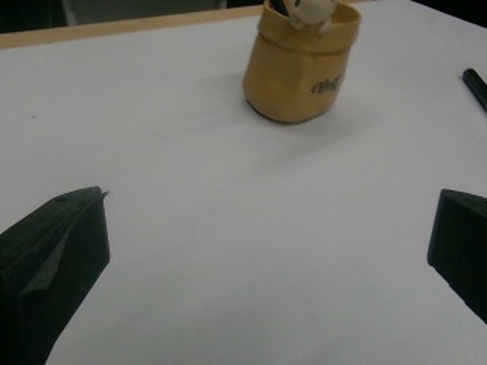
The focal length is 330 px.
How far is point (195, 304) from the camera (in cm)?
15.4
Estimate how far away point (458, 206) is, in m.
0.081
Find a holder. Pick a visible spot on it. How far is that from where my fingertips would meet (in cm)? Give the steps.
Where the fingertips would meet: at (264, 205), depth ≈ 11.4 cm
Holder: at (302, 72), depth ≈ 23.7 cm
Ahead = object depth − fingertip depth = 23.7 − 11.4 = 12.3 cm
Right of the fingertips ≈ 3.7 cm
Down from the fingertips ≈ -8.7 cm
Distance = √(ahead² + right² + down²) = √(12.3² + 3.7² + (-8.7)²) = 15.5 cm
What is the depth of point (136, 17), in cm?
159.0
